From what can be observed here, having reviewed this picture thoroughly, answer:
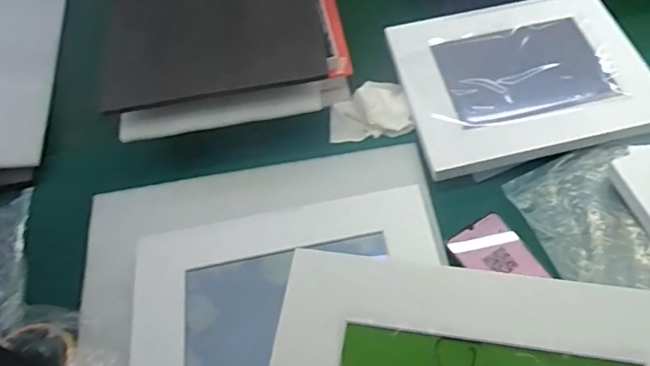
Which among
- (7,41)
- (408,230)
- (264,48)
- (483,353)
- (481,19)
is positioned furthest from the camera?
(7,41)

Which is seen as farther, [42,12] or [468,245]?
[42,12]

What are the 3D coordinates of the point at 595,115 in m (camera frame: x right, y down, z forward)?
(0.324, -0.081, 0.566)

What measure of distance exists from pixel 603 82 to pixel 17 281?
68.6 centimetres

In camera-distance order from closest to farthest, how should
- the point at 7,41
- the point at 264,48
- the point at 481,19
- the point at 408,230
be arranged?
the point at 408,230 → the point at 264,48 → the point at 481,19 → the point at 7,41

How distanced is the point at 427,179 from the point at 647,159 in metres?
0.239

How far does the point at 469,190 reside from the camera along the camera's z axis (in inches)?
21.75

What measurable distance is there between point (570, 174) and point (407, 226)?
0.665 ft

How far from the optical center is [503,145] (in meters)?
0.569

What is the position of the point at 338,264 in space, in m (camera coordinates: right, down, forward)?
(0.012, 0.061, 0.380)

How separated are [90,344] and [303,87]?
0.345 metres

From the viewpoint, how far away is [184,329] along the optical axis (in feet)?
1.638

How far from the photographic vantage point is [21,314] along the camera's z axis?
55.3 centimetres

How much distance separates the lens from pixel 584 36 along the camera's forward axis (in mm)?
639

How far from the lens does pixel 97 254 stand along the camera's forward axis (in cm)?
56.9

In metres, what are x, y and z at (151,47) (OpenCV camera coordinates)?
(-0.210, -0.167, 0.685)

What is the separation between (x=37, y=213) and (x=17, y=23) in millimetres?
588

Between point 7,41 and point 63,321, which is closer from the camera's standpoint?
point 63,321

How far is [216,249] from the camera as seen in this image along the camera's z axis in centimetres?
54.6

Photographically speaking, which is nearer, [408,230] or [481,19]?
[408,230]

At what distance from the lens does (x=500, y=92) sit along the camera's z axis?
0.613m

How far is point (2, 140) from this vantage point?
3.705 feet

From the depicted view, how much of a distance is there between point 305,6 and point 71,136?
328mm
